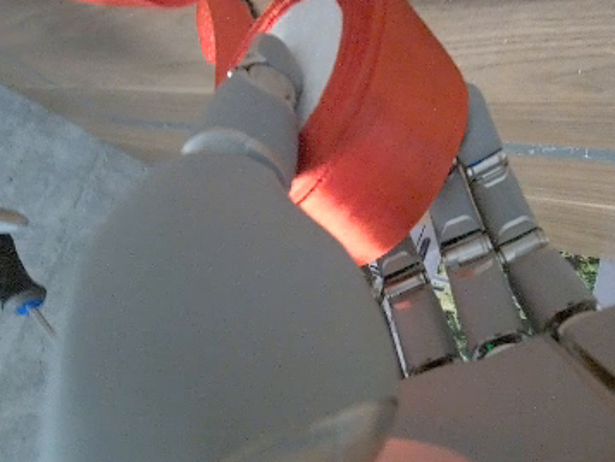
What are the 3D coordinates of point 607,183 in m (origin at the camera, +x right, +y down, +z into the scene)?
(0.280, -0.042, 0.316)

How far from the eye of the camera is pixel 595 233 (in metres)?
0.41

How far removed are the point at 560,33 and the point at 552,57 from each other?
2.0 cm

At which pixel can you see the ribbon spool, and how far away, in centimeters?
(355, 102), 10.0 centimeters

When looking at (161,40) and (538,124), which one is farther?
(161,40)

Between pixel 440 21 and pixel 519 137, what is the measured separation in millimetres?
129

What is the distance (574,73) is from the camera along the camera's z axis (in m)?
0.23

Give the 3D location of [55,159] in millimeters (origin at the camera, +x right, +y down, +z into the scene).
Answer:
(-527, -135, 976)

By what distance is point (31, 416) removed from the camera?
1.00 m

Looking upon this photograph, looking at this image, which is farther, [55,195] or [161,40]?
[55,195]

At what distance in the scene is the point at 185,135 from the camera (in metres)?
0.72

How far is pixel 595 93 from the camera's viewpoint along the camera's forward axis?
0.783 ft

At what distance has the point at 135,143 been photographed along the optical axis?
0.92m

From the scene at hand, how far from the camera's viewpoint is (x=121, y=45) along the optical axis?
1.635ft

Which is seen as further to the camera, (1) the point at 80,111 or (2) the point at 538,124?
(1) the point at 80,111

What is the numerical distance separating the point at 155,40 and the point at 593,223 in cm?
51.1

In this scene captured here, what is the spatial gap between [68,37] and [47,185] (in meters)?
0.53

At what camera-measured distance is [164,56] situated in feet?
1.56
